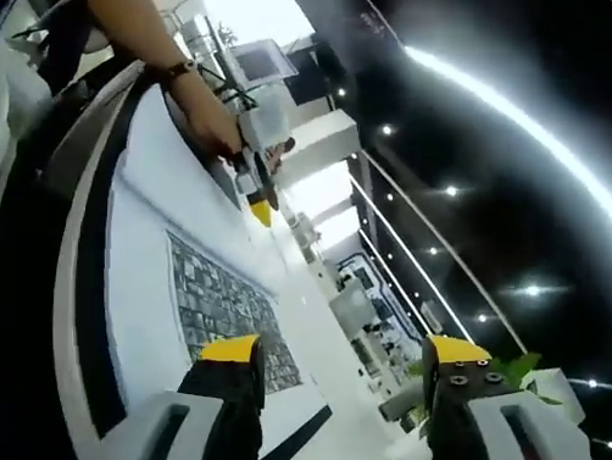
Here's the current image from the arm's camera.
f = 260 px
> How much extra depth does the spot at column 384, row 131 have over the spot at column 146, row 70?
12.2 ft
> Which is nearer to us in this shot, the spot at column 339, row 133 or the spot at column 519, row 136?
the spot at column 519, row 136
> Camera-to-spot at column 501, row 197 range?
7.6 ft
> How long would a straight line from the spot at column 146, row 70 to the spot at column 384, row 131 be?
14.0 ft
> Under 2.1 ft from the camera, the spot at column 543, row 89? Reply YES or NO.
NO
